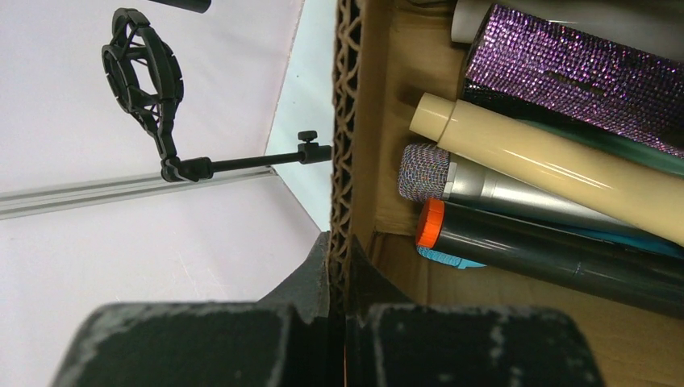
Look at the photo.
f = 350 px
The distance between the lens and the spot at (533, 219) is 24.0 centimeters.
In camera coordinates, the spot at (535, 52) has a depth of 17.6 centimeters.
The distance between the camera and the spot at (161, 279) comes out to 55.1 centimeters.
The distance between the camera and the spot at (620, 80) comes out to 16.9 centimeters.
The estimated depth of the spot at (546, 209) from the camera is 23.1 centimeters.
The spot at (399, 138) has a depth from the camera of 25.6 centimeters.
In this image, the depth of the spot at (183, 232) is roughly 63.0 centimeters.
